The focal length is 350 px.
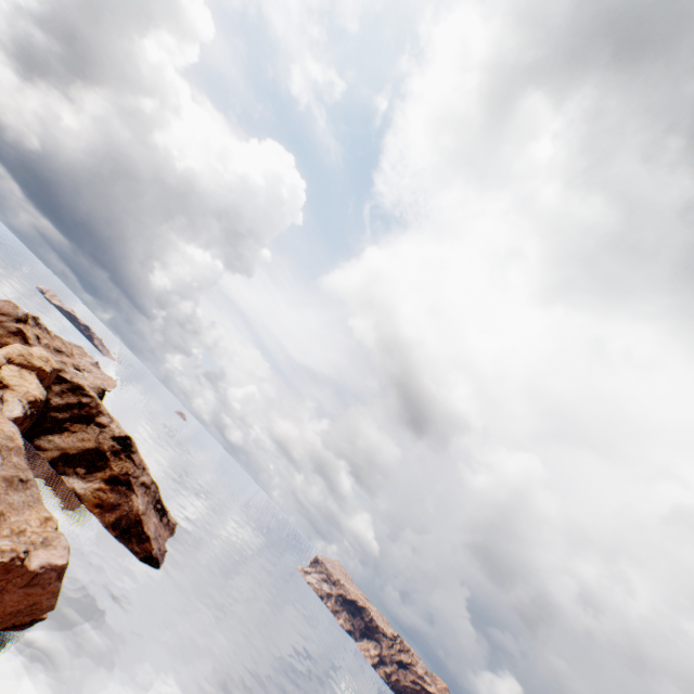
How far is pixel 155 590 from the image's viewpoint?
2009 inches

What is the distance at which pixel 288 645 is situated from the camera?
79500 millimetres

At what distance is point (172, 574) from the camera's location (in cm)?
5944

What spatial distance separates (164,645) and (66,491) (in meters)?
26.1

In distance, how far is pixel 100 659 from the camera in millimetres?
33438

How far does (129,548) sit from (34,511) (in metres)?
30.7

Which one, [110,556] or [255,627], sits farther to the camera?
[255,627]

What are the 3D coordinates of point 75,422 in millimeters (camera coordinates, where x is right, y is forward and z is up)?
(-45648, 58312, -12665)

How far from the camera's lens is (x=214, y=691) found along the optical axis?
145 feet

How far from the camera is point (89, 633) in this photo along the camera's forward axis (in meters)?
34.8

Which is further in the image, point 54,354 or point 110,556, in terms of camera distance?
point 54,354

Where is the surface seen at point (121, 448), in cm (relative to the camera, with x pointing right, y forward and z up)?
(-3883, 5988, -1749)

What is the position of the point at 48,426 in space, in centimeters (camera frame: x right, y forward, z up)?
(-4816, 5594, -1285)

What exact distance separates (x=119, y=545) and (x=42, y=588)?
3219 centimetres

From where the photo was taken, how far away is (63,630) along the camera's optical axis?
32531 mm

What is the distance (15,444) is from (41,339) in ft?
149

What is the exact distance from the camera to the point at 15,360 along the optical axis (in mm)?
48594

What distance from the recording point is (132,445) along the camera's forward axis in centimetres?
6128

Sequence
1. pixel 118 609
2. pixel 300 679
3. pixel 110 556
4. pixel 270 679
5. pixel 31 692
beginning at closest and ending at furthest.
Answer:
pixel 31 692, pixel 118 609, pixel 110 556, pixel 270 679, pixel 300 679

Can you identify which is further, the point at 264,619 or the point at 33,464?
the point at 264,619

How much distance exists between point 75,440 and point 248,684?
46.5 metres

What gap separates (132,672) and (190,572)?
32894 mm

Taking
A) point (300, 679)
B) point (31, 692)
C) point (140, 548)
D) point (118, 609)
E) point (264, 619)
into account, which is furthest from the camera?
point (264, 619)
